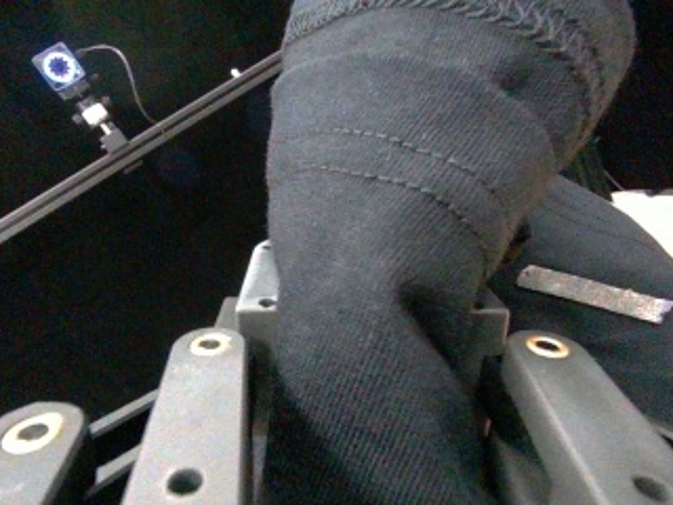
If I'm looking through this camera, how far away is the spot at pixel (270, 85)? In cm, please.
106 centimetres.

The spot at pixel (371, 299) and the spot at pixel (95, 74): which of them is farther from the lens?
The spot at pixel (95, 74).

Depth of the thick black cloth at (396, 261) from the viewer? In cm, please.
7 centimetres.

